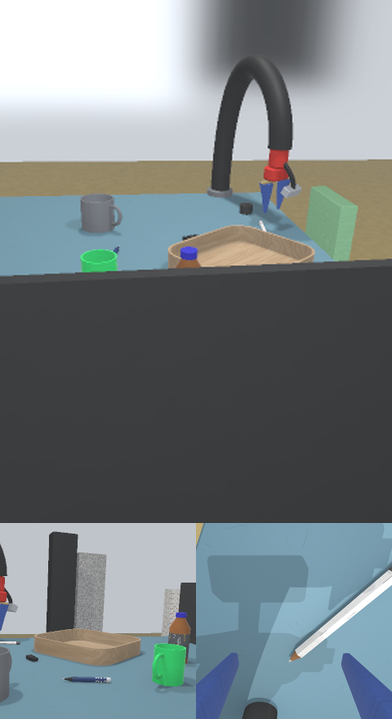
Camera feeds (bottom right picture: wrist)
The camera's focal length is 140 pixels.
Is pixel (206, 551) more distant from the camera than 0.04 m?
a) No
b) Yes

b)

